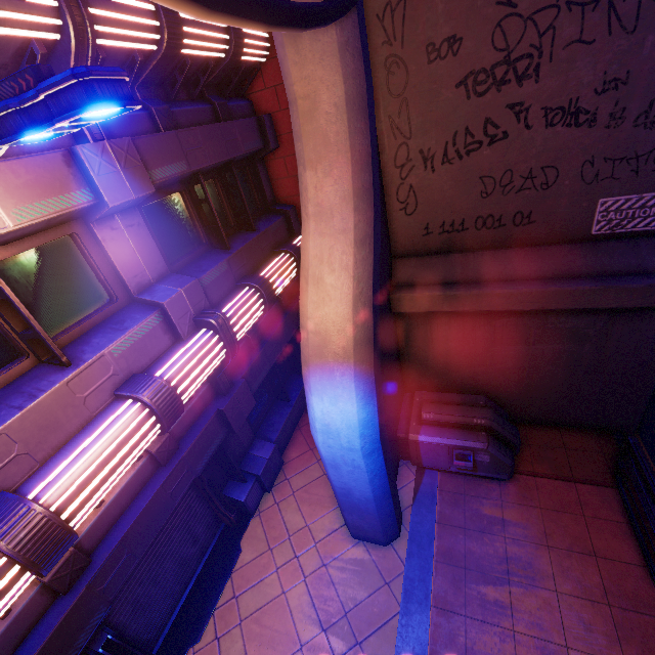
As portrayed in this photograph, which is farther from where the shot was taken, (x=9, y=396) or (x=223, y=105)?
(x=223, y=105)

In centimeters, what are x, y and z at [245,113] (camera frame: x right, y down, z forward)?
(-198, -516, 789)

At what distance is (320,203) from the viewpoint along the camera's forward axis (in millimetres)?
4805

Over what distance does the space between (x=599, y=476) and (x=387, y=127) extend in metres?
8.11

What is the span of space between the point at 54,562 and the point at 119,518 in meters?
1.63

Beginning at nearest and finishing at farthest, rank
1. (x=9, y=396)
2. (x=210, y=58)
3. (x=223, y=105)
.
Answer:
(x=9, y=396)
(x=210, y=58)
(x=223, y=105)

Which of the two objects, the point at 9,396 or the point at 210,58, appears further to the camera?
the point at 210,58

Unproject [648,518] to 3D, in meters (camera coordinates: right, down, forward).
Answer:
(5.39, 3.21, 5.50)

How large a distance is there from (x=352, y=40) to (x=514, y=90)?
8.94 ft

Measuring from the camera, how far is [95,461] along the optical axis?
3873mm

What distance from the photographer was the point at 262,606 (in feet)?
20.3

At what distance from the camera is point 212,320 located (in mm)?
5648

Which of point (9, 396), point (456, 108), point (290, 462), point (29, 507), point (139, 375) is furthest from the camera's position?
point (290, 462)

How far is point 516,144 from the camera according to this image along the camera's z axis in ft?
17.7

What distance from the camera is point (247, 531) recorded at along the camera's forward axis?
24.3ft

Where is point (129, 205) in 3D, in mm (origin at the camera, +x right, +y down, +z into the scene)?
(-3035, -1874, 5020)

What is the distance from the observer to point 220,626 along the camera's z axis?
606 cm

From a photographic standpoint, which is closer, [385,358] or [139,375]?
[139,375]

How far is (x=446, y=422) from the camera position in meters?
7.11

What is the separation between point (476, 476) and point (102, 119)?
841 cm

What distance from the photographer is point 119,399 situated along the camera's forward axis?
4582mm

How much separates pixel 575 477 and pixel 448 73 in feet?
26.4

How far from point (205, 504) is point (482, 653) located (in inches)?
218
